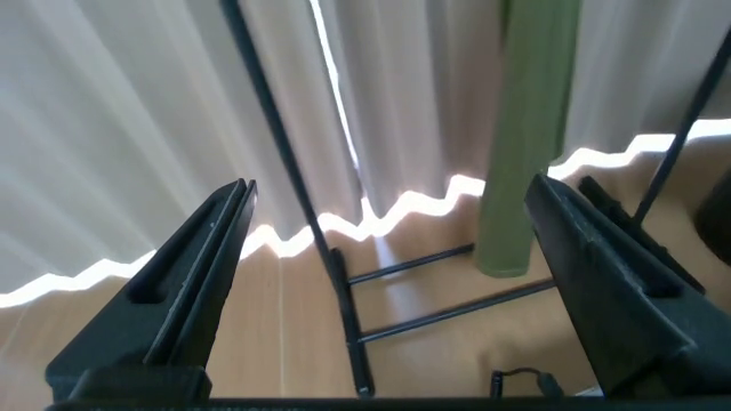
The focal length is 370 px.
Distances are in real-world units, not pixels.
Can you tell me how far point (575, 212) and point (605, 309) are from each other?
30mm

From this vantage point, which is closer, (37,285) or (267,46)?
(267,46)

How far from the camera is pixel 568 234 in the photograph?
0.359 feet

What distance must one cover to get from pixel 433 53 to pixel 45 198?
895mm

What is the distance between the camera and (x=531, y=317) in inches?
32.58

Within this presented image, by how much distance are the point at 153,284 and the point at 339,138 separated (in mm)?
758

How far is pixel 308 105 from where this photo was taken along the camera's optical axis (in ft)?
2.509

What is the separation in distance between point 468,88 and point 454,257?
0.418 m

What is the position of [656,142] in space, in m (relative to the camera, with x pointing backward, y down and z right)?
(-1.001, -0.169, 0.800)

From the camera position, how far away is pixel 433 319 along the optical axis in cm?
85.7

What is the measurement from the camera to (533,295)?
85.8cm

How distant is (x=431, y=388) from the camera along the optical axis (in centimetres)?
76.7

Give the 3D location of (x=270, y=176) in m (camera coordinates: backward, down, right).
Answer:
(-0.868, -0.065, -0.215)

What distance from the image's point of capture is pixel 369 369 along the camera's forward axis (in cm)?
80.8

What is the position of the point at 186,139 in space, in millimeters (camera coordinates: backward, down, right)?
(-772, -134, -366)

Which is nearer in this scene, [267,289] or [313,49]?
[313,49]

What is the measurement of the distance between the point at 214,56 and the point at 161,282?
67.5 cm

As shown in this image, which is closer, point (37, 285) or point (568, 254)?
point (568, 254)

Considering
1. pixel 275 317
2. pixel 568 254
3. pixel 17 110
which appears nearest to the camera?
pixel 568 254

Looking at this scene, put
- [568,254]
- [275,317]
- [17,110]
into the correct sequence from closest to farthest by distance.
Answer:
[568,254] → [17,110] → [275,317]

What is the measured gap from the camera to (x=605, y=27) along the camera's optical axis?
750mm

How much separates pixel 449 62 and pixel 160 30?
1.735 ft

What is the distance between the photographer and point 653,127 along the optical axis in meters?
0.962
